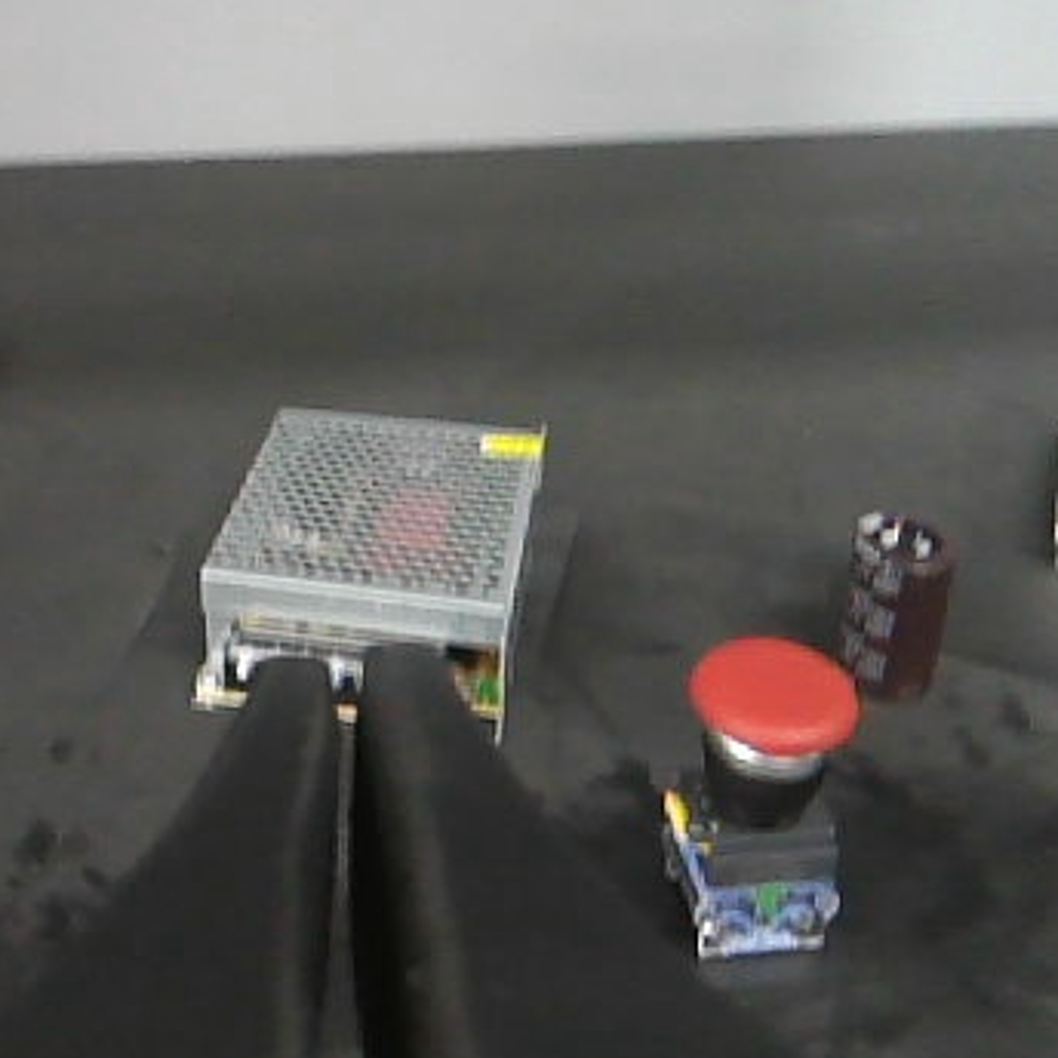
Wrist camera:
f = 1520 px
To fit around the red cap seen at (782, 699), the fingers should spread 3.9 centimetres.
